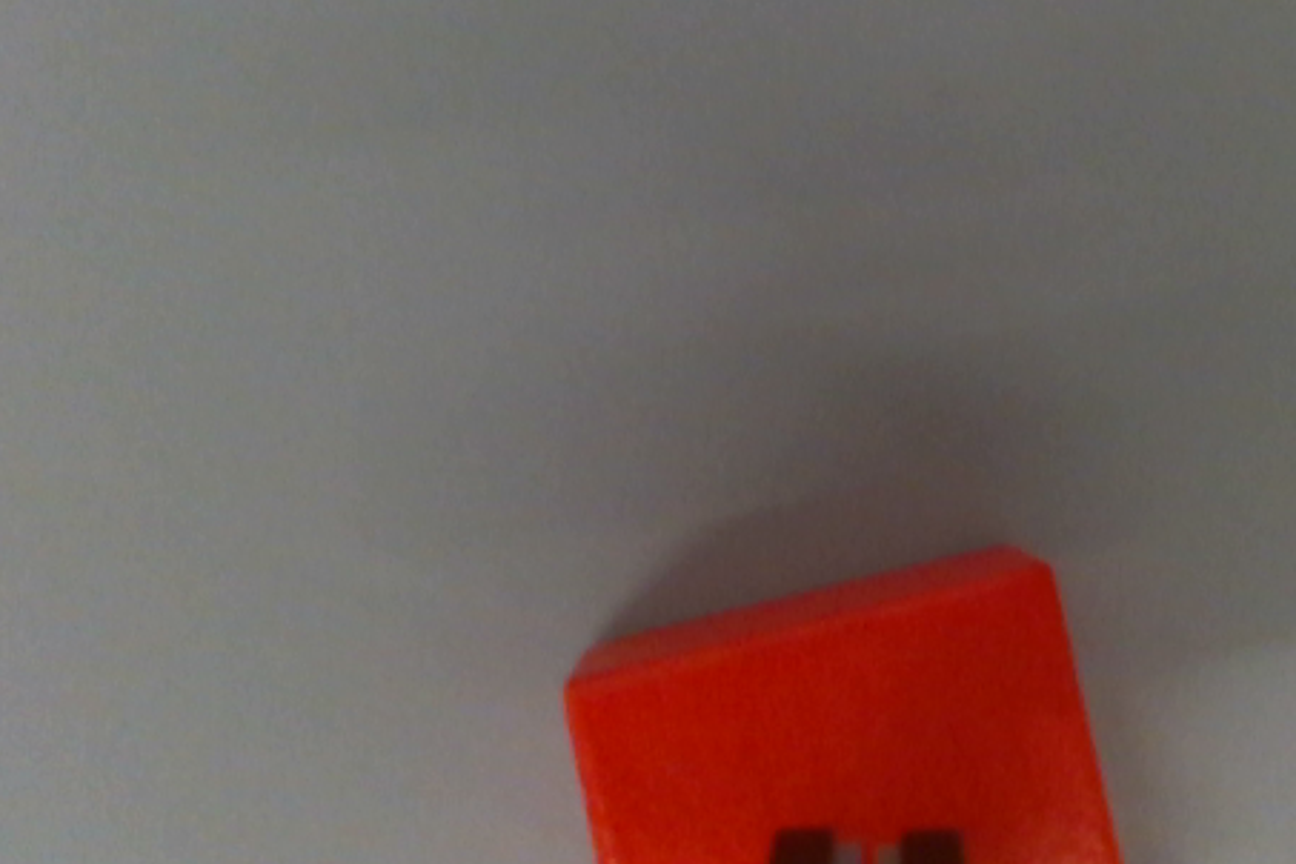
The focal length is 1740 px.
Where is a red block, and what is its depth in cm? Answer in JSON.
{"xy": [896, 705], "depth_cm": 15.1}
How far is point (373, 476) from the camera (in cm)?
16.8
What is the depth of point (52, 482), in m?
0.17
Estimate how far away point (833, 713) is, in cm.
15.1
